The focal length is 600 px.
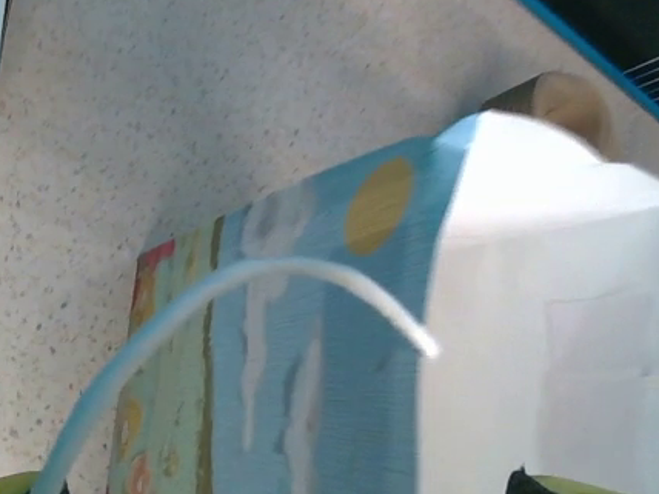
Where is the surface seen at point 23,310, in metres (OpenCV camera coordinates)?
(-0.174, 0.036, 0.326)

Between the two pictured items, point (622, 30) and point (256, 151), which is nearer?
point (256, 151)

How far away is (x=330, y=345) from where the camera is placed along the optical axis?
0.571 ft

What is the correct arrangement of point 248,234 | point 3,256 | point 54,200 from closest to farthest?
point 248,234
point 3,256
point 54,200

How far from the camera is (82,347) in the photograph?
34.2 centimetres

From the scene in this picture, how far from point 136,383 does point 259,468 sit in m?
0.156

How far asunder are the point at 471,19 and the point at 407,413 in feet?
1.833

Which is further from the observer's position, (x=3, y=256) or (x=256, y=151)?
(x=256, y=151)

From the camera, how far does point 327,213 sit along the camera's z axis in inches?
7.72

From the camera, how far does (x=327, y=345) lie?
6.89 inches

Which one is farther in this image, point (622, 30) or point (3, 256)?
point (622, 30)

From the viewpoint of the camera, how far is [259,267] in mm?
212

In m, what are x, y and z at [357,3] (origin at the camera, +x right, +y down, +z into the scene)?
(0.023, -0.206, 0.525)

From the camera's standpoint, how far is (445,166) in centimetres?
15.9

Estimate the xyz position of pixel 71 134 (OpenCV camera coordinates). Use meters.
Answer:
(-0.159, -0.069, 0.360)

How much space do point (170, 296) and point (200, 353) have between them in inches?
2.31

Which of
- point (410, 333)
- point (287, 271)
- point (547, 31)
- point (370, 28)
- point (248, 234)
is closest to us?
point (410, 333)

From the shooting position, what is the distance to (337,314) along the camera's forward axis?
173 millimetres

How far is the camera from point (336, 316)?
174 millimetres

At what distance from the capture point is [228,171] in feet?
1.384

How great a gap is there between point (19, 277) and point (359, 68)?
0.321m

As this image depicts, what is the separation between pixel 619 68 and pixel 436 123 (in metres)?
0.370

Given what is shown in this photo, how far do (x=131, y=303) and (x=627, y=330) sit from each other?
0.264 meters
